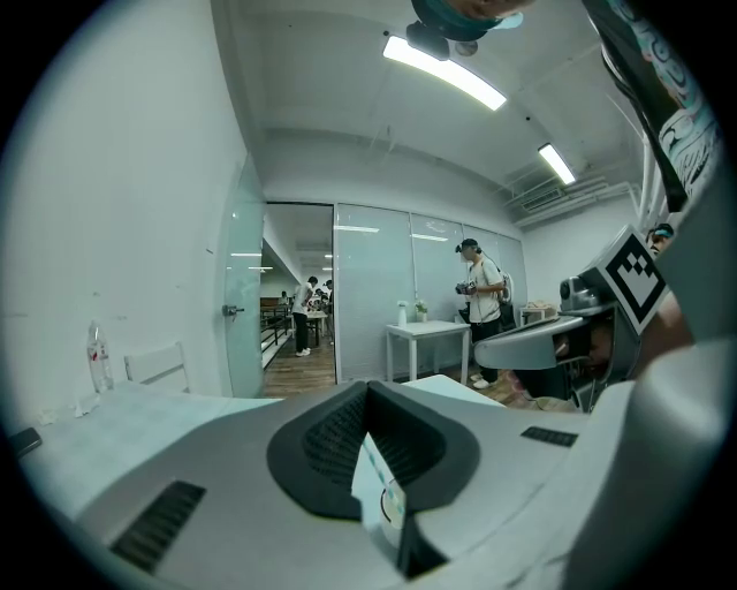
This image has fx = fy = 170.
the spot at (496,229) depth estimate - 122.3 in
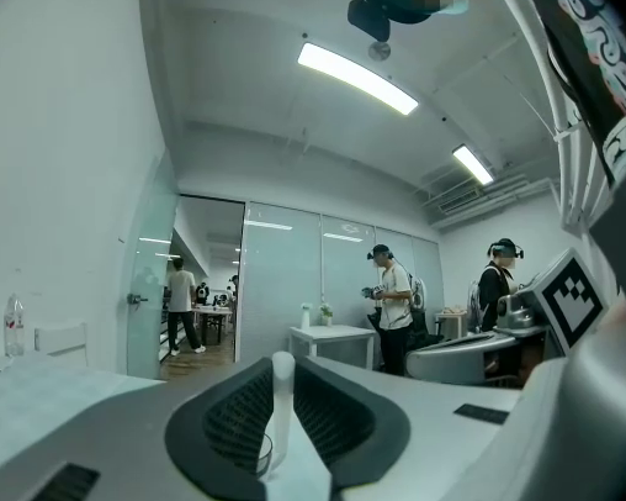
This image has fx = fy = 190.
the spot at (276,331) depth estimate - 81.8 in
